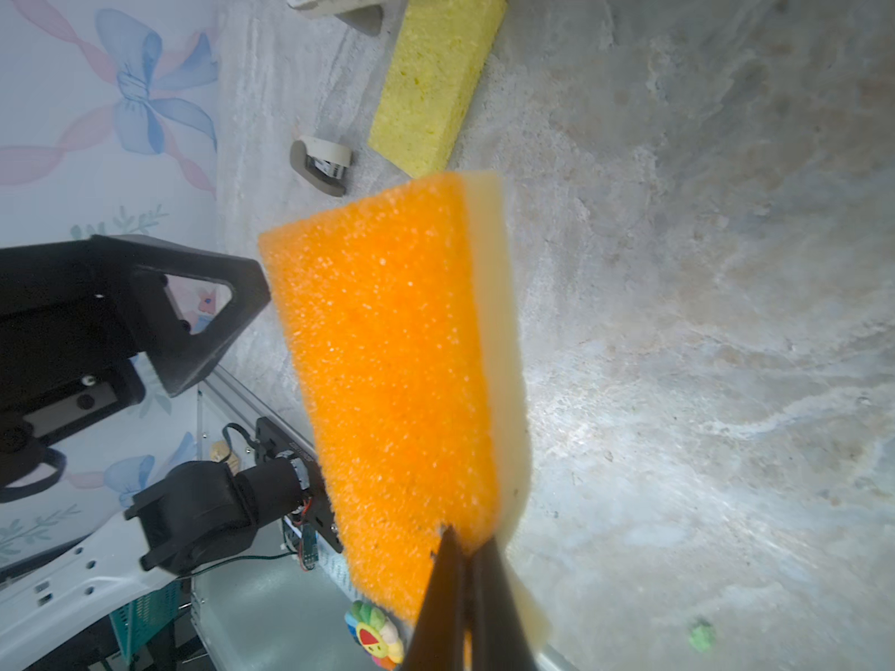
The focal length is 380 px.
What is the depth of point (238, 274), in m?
0.136
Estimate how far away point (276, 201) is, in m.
0.437
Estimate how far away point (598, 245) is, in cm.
23.0
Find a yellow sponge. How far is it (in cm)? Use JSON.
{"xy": [450, 29], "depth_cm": 25.7}
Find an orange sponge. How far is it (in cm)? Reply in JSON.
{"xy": [390, 280], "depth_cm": 8.0}
